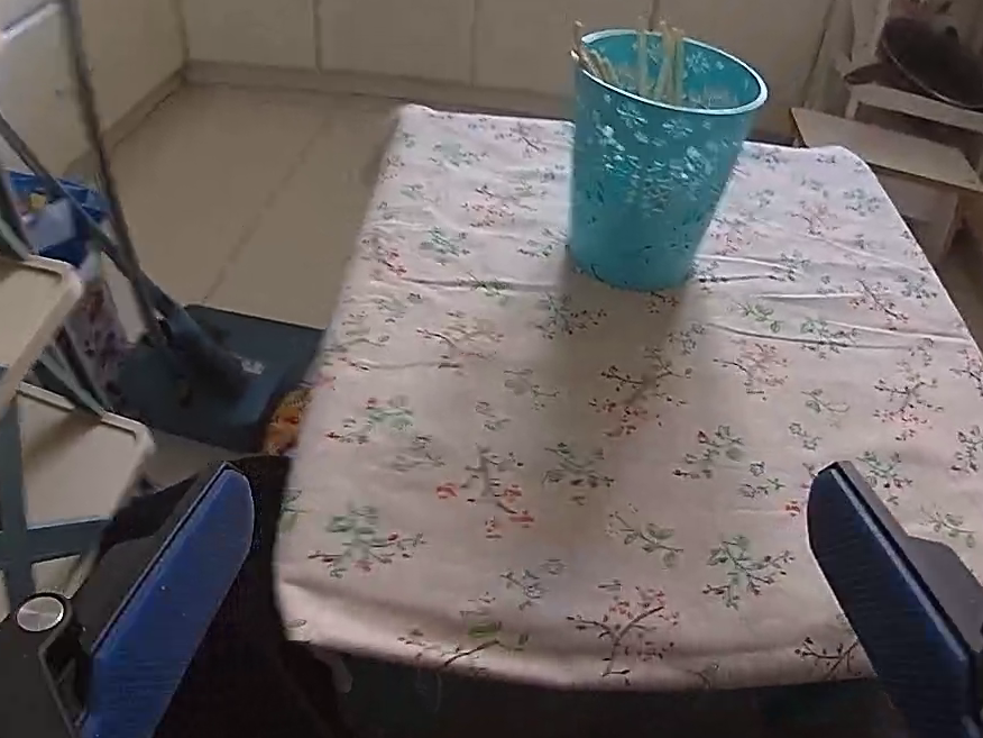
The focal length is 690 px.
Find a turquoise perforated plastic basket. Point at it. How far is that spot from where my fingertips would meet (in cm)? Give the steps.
Where the fingertips would meet: at (524, 455), depth ≈ 13.1 cm
Turquoise perforated plastic basket: at (652, 170), depth ≈ 44.0 cm
Ahead = object depth - fingertip depth = 44.0 - 13.1 = 30.9 cm
Right of the fingertips ≈ 8.2 cm
Down from the fingertips ≈ -10.3 cm
Total distance = √(ahead² + right² + down²) = √(30.9² + 8.2² + (-10.3)²) = 33.6 cm
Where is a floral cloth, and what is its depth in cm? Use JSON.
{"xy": [552, 479], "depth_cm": 38.3}
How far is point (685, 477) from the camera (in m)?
0.39
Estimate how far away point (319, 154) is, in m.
1.41
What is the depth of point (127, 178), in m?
1.29
